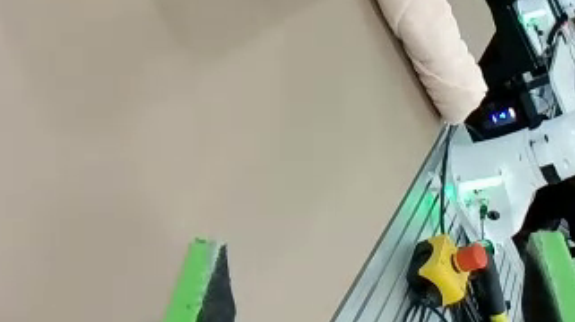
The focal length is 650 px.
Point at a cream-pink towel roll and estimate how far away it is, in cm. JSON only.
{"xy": [425, 29], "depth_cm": 75.6}
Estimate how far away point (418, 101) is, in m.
0.777
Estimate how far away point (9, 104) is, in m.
0.304
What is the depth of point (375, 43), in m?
0.732
